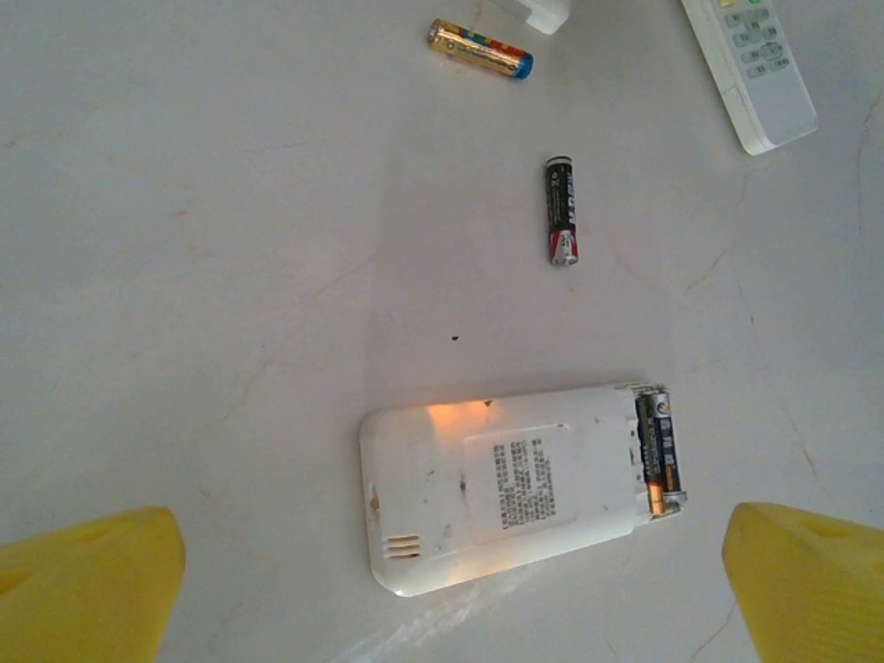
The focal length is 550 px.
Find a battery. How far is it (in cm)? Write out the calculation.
Position in the image: (452, 40)
Opposite edges: (430, 31), (531, 69)
Apparent size = sqrt((531 - 430)^2 + (69 - 31)^2) = 108 px
Real size ≈ 4.3 cm
Distance from the camera = focal length * real size / apparent size = 550 * 4.3 / 108 = 21.9 cm
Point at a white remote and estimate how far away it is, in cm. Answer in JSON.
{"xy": [741, 35], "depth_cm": 26.9}
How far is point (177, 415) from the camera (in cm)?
14.7
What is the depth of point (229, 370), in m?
0.155
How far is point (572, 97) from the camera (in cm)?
23.2
